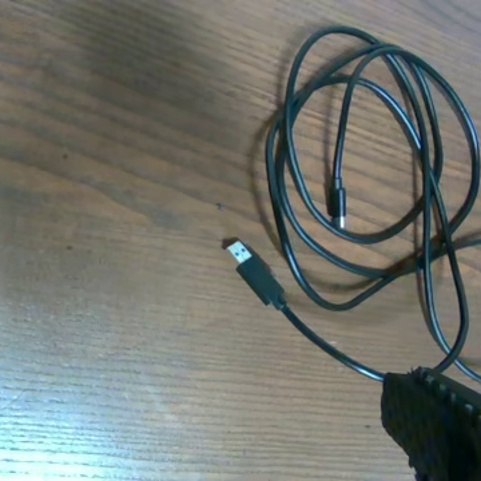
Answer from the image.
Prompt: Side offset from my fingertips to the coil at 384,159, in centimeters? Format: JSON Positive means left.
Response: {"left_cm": -13.7}

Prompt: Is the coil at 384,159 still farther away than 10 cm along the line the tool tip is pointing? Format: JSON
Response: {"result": true}

